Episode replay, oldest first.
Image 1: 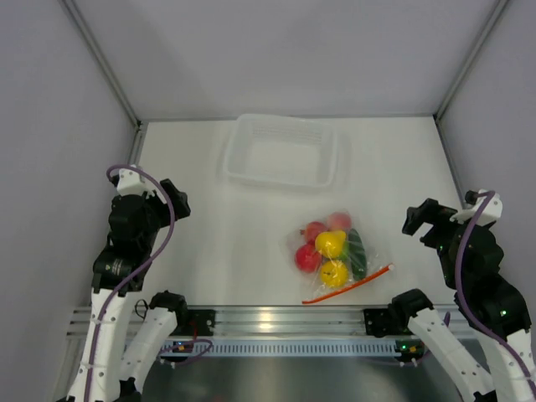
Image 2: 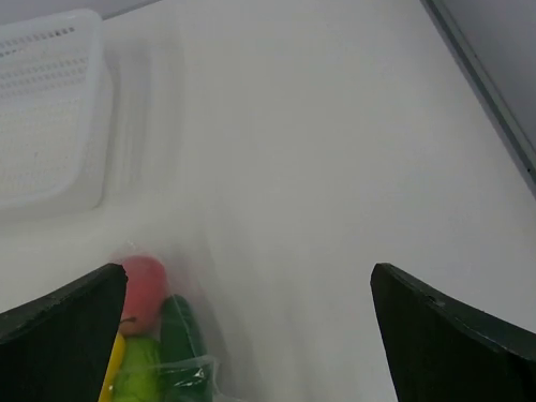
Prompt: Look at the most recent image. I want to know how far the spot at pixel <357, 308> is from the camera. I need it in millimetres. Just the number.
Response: 406

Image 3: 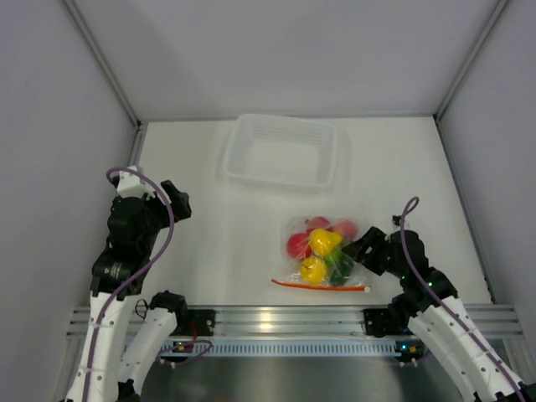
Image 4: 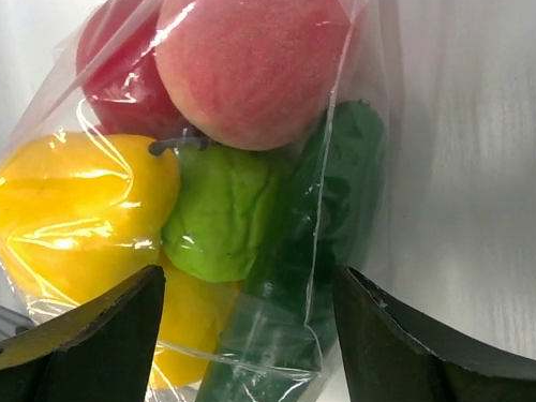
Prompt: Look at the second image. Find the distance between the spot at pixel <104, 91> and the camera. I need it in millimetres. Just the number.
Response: 534

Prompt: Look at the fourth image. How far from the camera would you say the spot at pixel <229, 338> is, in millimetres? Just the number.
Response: 151

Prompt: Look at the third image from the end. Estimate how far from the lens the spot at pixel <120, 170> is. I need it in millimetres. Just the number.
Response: 529

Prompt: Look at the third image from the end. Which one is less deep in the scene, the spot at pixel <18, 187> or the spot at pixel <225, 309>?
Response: spot at pixel <225, 309>

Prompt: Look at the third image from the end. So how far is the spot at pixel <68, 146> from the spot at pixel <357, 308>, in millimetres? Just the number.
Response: 426

